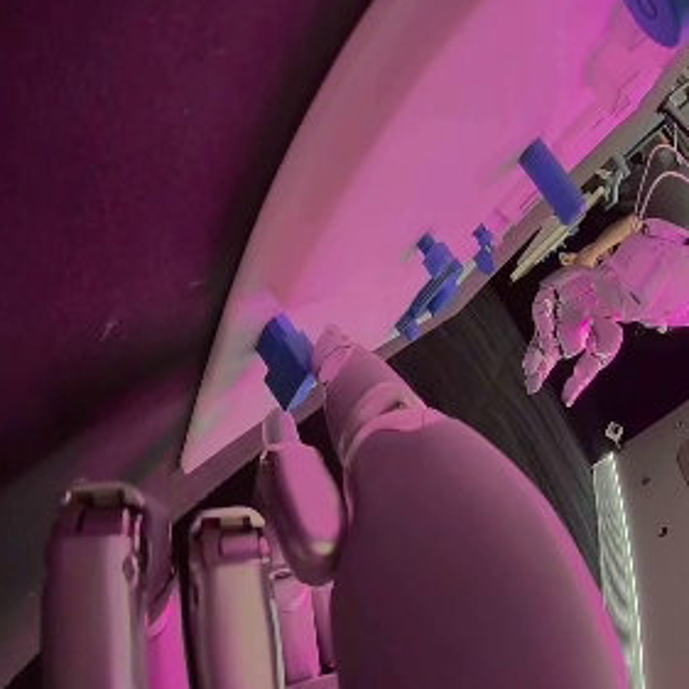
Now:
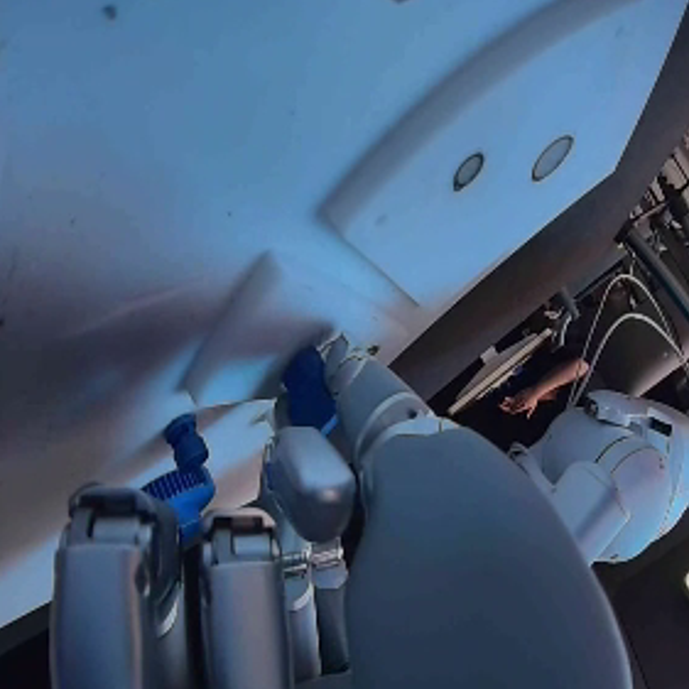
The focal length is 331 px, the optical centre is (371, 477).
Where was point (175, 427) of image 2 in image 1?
[480, 225]
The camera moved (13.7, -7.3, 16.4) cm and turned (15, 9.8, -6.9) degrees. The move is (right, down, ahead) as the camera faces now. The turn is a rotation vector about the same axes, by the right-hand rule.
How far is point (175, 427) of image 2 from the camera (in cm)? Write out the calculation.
Match in image 1: (480, 225)
Lens distortion: too large to triangulate
Estimated depth ≈ 11.5 cm
